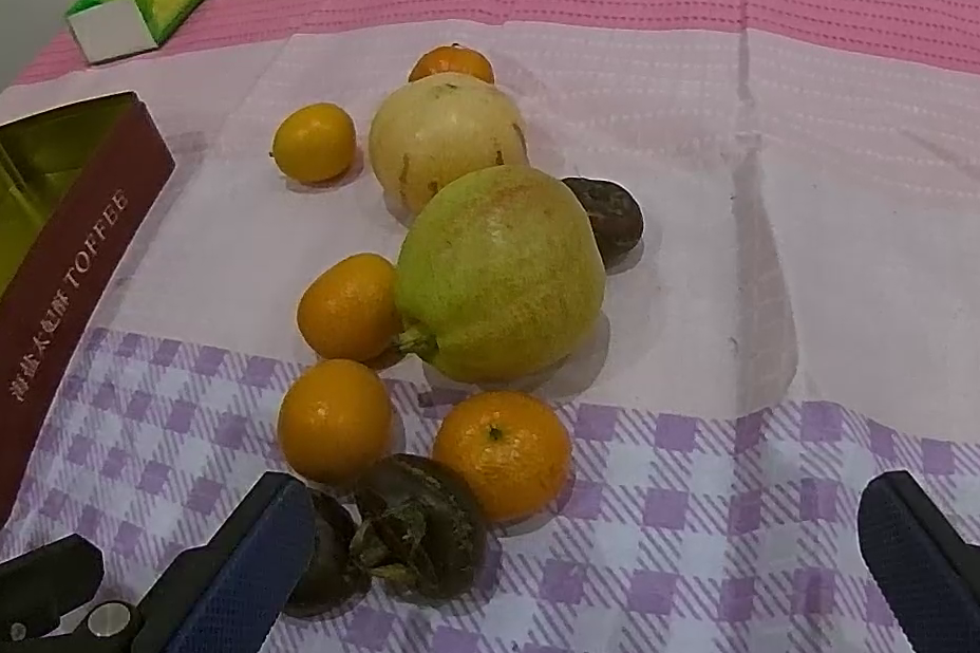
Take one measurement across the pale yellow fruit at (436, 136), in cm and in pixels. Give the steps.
Actual span: about 6.1 cm
Endpoints: (372, 166), (513, 102)
Span in pixels = sqrt((513 - 372)^2 + (166 - 102)^2) = 155 px
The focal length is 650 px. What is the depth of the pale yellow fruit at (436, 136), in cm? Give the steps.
Distance = focal length * actual span / span in pixels = 650 * 6.1 / 155 = 25.6 cm
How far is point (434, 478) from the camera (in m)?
0.15
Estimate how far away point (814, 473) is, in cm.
16.7
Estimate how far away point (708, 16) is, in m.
0.36
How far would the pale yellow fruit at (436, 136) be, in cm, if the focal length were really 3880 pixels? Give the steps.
Distance = focal length * actual span / span in pixels = 3880 * 6.1 / 155 = 152.7 cm
